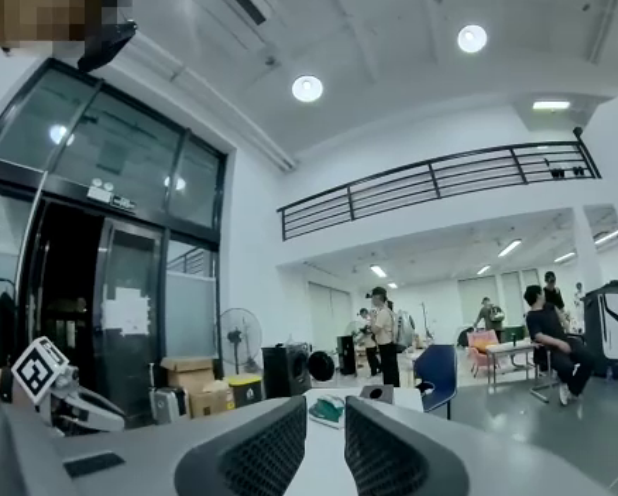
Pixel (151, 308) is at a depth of 231 cm.
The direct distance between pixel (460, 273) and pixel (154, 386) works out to 773 cm.
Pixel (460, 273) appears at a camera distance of 576 cm.
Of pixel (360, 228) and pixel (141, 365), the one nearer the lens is pixel (141, 365).
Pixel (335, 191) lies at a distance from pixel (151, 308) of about 362 cm.
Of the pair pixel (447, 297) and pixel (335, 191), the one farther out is pixel (447, 297).
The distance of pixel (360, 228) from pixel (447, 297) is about 457 cm.
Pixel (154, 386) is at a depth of 182 cm.
